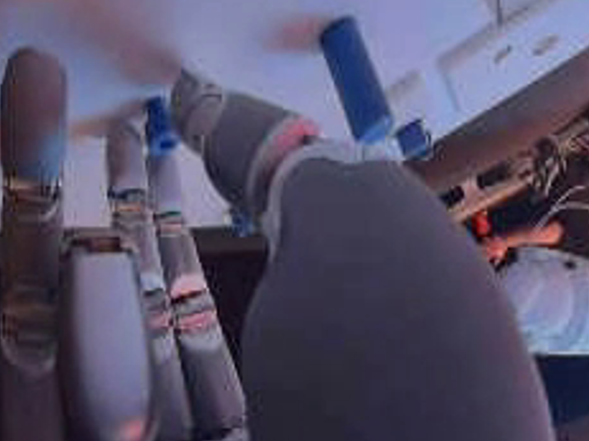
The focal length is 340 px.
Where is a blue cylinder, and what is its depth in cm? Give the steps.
Location: (358, 85)
Opposite edges: (334, 21), (378, 140)
Apparent size = √((378 − 334)² + (140 − 21)²) = 127 px
True size ≈ 4.2 cm
Depth = focal length × true size ÷ apparent size = 340 × 4.2 ÷ 127 = 11.2 cm
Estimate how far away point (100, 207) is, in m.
0.210
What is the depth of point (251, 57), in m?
0.140
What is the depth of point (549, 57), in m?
0.219
